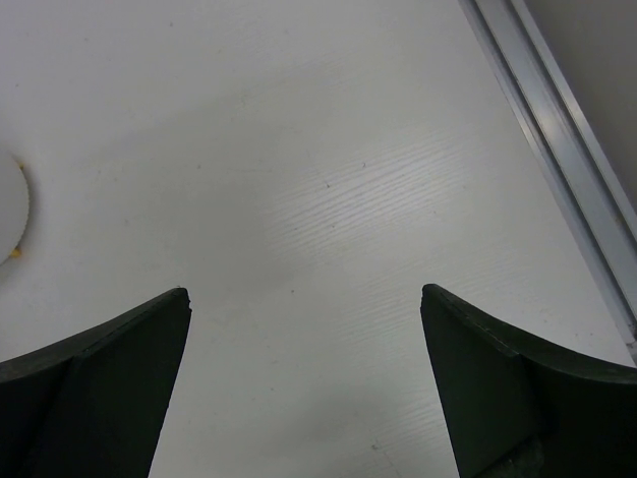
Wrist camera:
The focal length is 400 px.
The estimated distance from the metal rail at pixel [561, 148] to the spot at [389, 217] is 16.2 cm.
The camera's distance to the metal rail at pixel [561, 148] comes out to 35.1 cm.
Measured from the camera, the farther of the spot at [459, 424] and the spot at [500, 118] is the spot at [500, 118].
